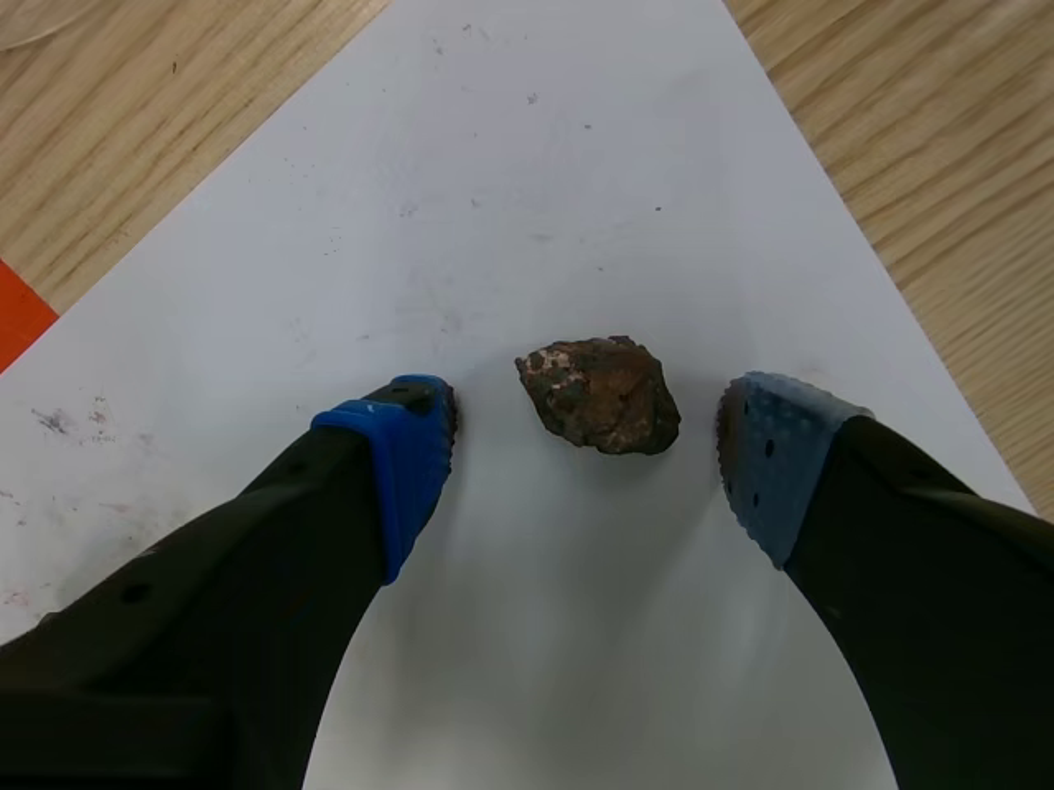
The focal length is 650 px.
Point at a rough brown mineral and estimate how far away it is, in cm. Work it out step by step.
Pixel: (600, 395)
Opposite edges: (535, 405), (668, 391)
Apparent span = √((668 - 535)² + (405 - 391)²) = 134 px
Physical span ≈ 2.1 cm
Distance from the camera = focal length · physical span / apparent span = 650 · 2.1 / 134 = 10.2 cm
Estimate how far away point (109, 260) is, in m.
0.11
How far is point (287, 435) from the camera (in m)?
0.12
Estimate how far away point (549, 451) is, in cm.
11.9
